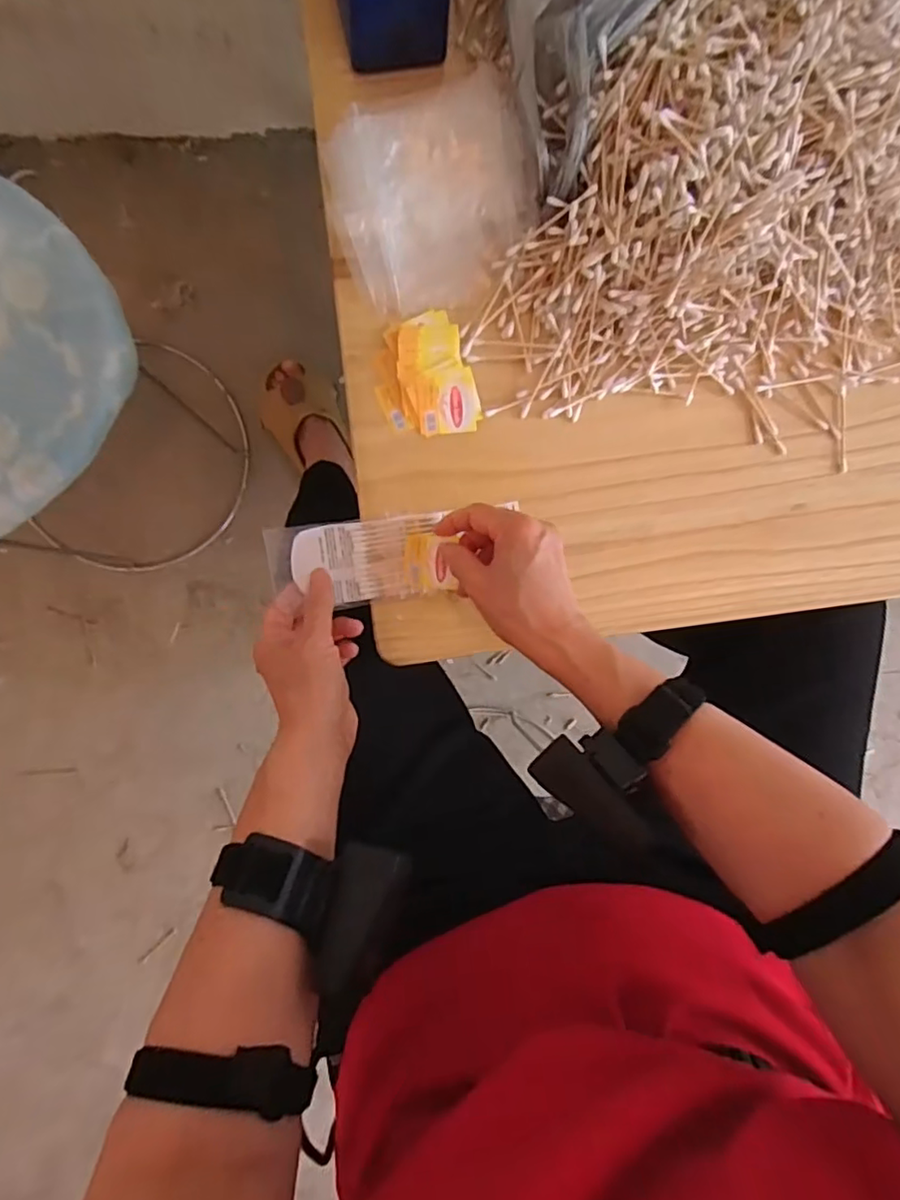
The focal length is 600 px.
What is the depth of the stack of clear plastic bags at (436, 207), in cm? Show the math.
Endpoints: (396, 101), (468, 308)
Physical span ~ 15.9 cm
Apparent span = sqrt((468 - 396)**2 + (308 - 101)**2) = 219 px
Distance from the camera = focal length * physical span / apparent span = 600 * 15.9 / 219 = 43.6 cm
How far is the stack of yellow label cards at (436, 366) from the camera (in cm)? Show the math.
Endpoints: (430, 310), (429, 437)
Physical span ~ 9.5 cm
Apparent span = sqrt((430 - 429)**2 + (437 - 310)**2) = 127 px
Distance from the camera = focal length * physical span / apparent span = 600 * 9.5 / 127 = 44.9 cm
